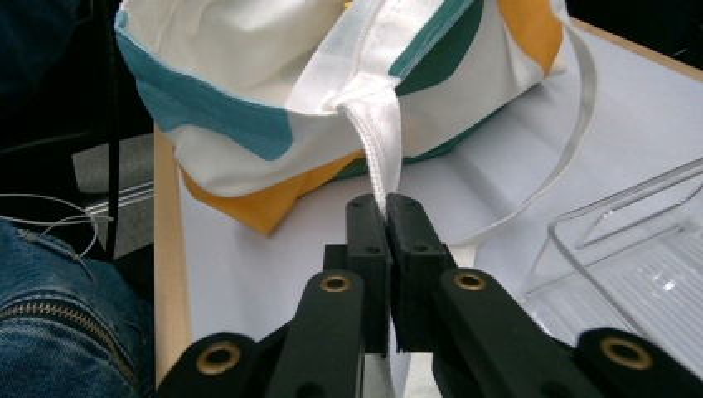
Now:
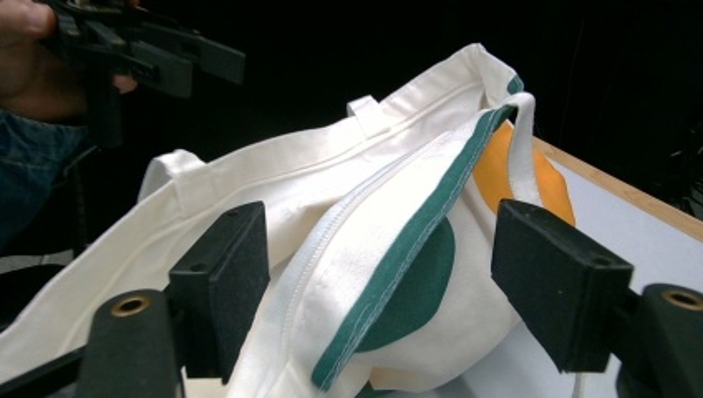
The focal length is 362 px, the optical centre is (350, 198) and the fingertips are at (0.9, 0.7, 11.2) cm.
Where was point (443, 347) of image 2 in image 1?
[449, 106]
